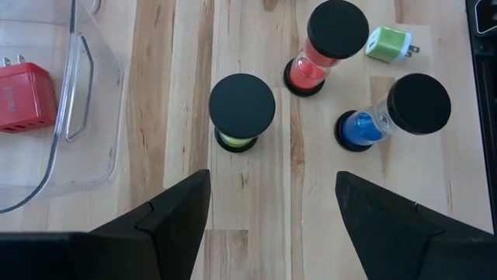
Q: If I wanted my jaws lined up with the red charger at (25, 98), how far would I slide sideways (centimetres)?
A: 21.8 to the left
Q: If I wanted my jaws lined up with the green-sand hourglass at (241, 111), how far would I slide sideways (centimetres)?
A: 1.6 to the left
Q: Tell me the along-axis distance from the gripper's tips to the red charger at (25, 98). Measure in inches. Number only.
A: 5.2
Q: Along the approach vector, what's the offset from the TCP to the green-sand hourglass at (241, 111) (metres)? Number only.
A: 0.073
